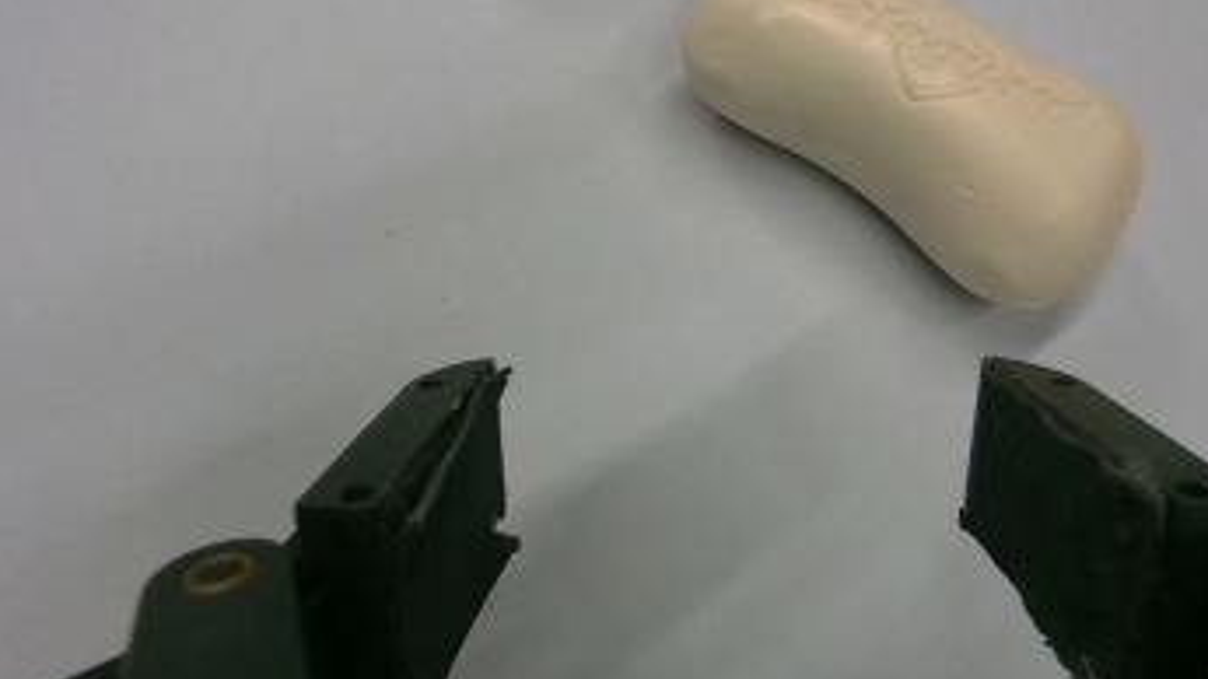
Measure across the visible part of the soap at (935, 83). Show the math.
True size ≈ 3.9 cm
Opposite edges: (858, 191), (978, 24)
Size in pixels = √((978 − 858)² + (191 − 24)²) = 206 px
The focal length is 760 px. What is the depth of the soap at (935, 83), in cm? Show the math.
Distance from the camera = focal length × true size / size in pixels = 760 × 3.9 / 206 = 14.4 cm
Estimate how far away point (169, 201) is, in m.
0.137
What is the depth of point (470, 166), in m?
0.150
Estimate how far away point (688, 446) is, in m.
0.136
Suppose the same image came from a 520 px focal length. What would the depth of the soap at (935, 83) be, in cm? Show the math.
Distance from the camera = focal length × true size / size in pixels = 520 × 3.9 / 206 = 9.8 cm
